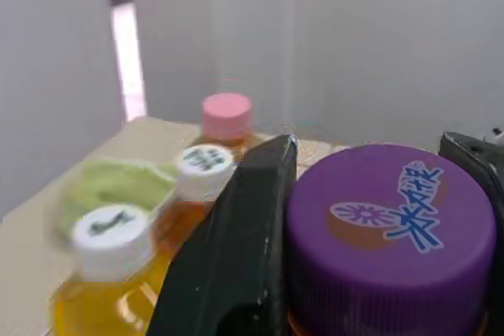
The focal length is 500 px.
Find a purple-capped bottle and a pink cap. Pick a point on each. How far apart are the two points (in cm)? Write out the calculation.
Purple-capped bottle: at (390, 225), depth: about 7.0 cm
Pink cap: at (228, 110), depth: about 29.3 cm
Gap in the image plane: about 6.8 cm
Depth gap = 29.3 - 7.0 = 22.3 cm
Total distance = sqrt(gap in the image plane^2 + depth gap^2) = sqrt(6.8^2 + 22.3^2) = 23.3 cm
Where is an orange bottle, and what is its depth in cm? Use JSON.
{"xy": [205, 164], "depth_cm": 25.8}
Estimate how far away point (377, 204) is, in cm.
7.3
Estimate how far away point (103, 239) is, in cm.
20.8
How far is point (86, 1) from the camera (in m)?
0.90
